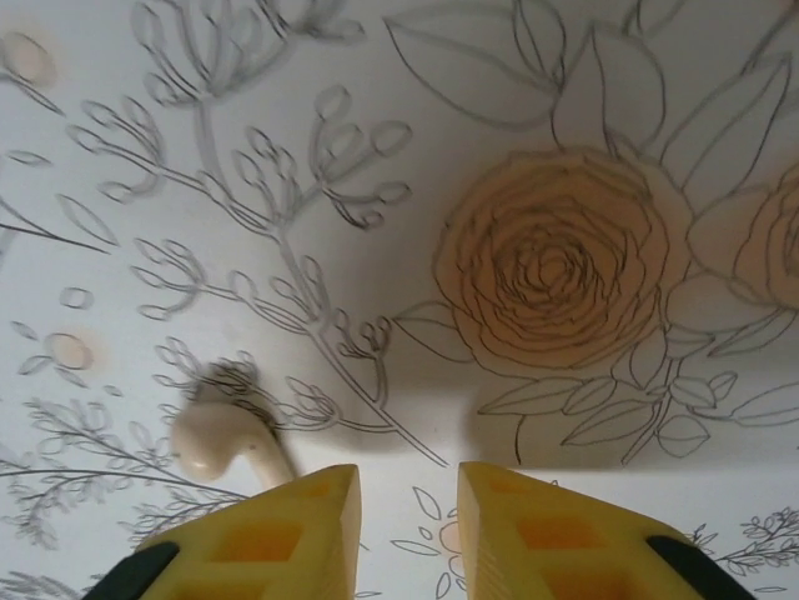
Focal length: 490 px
Would moving the gripper to the right take it away from the loose earbud? Write 1 for yes and 0 for no. -> 1
which way do i move the gripper sideways to line up with the orange rose? -> right
In the camera frame, which vertical direction should the end effector take to move toward the orange rose: up or down? -> up
